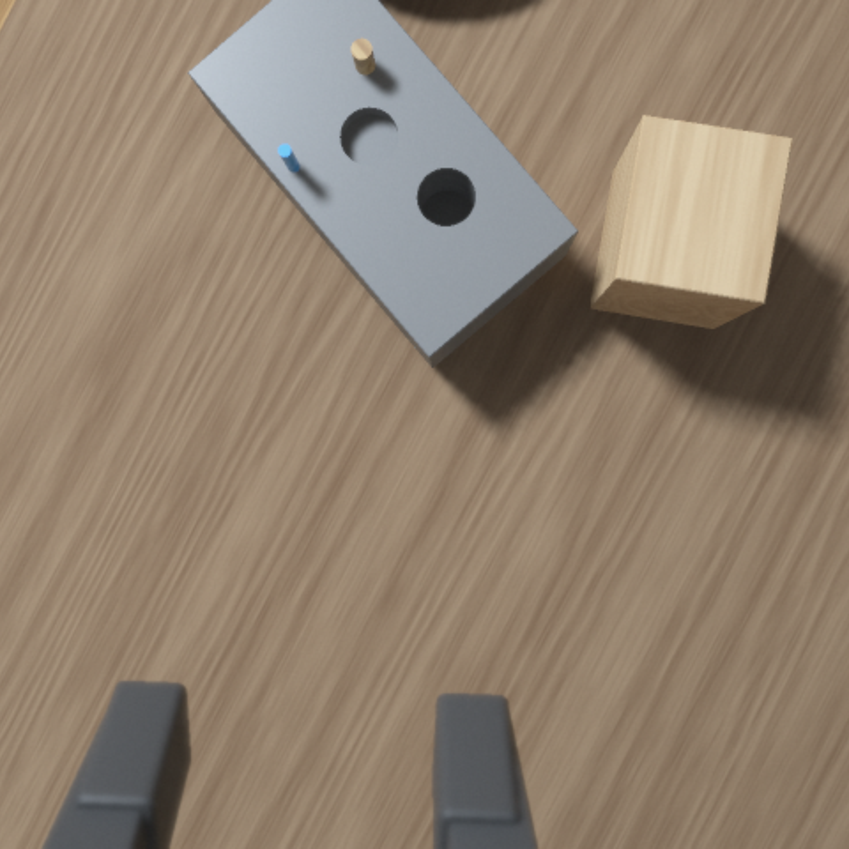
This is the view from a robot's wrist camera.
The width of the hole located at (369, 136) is 1 inch.
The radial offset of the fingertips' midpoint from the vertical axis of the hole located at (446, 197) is 6 inches.
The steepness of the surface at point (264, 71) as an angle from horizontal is 0 degrees.
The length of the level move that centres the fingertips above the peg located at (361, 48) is 8 inches.
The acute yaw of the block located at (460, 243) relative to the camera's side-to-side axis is 50 degrees.
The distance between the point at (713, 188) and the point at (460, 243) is 4 inches.
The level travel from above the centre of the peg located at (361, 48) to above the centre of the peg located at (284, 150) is 2 inches.
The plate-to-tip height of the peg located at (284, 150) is 1 inch.
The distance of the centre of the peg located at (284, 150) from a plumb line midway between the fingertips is 6 inches.
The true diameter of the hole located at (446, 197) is 1 inch.
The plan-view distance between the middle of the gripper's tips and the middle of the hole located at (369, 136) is 7 inches.
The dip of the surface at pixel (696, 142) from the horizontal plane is 0 degrees.
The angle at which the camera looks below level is 88 degrees.
